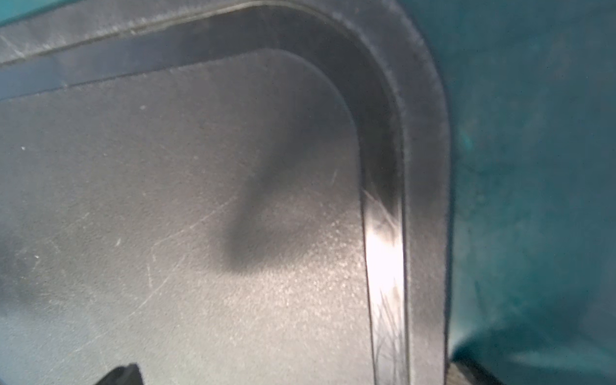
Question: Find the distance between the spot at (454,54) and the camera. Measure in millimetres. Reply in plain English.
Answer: The spot at (454,54) sits 71 millimetres from the camera.

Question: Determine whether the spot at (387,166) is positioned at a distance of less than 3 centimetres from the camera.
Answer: no

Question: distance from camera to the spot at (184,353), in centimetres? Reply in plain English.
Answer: Along the camera's viewing axis, the spot at (184,353) is 12.8 centimetres out.

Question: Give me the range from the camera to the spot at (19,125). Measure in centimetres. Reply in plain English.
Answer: From where the picture was taken, the spot at (19,125) is about 11.2 centimetres away.

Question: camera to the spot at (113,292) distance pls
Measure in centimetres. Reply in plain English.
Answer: The distance between the lens and the spot at (113,292) is 12.8 centimetres.

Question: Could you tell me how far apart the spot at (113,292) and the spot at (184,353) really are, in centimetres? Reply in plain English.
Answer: Straight-line distance, the spot at (113,292) to the spot at (184,353): 3.7 centimetres.

